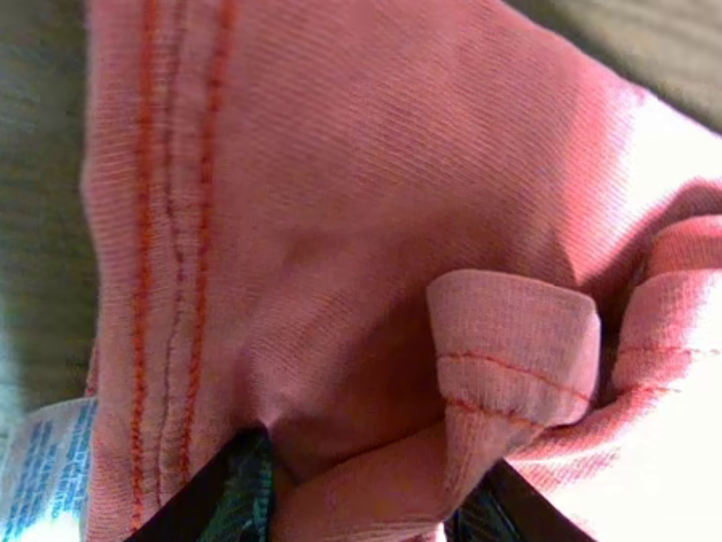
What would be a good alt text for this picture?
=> Close-up of rumpled pinkish-red fabric with red stitching, with dark gripper tips at the bottom edge.
Out of the spot at pixel (721, 306) and the spot at pixel (5, 198), which one is the farther away? Use a full sentence.
=> Of the spot at pixel (721, 306) and the spot at pixel (5, 198), the one with the larger depth is the spot at pixel (721, 306).
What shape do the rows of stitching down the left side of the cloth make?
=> Long, nearly parallel lines
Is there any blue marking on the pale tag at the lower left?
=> Yes, the pale tag has rows of blue marks on it.
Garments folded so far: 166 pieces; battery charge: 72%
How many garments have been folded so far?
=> 166 pieces
